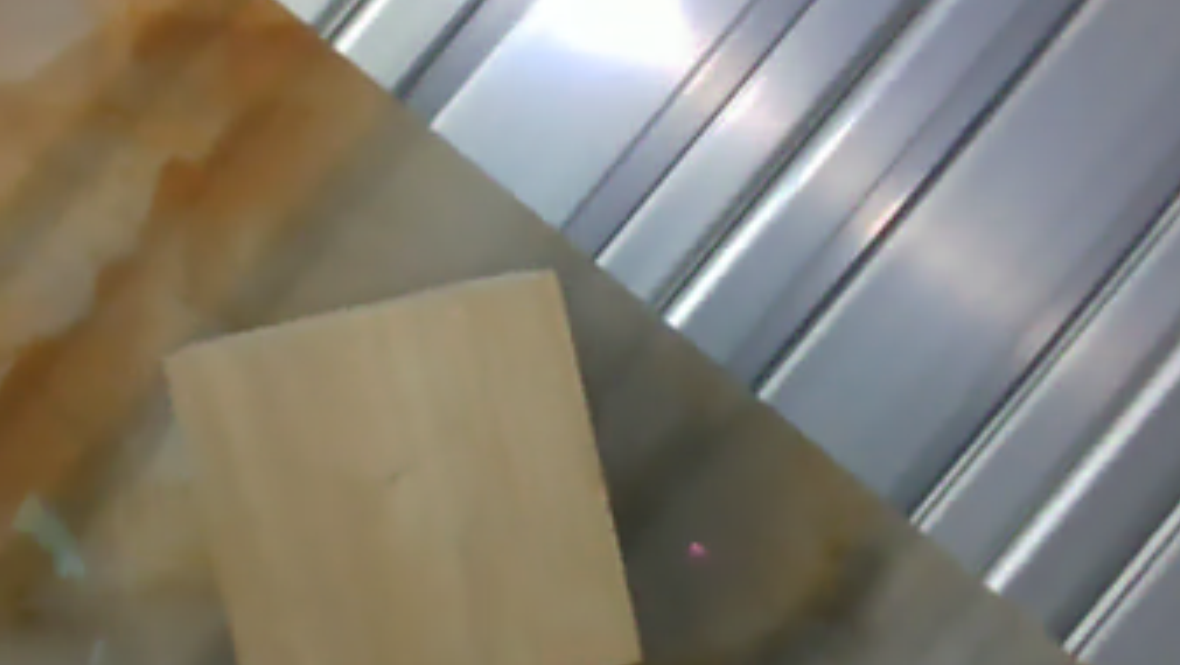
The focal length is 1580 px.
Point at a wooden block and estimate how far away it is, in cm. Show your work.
Pixel: (397, 484)
Edges: (213, 553), (598, 461)
Size in the image = sqrt((598 - 213)**2 + (553 - 461)**2) = 396 px
Real size ~ 5.8 cm
Distance = focal length * real size / size in the image = 1580 * 5.8 / 396 = 23.1 cm
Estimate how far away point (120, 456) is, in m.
0.28
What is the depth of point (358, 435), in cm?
23.1
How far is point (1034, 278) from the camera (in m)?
0.30
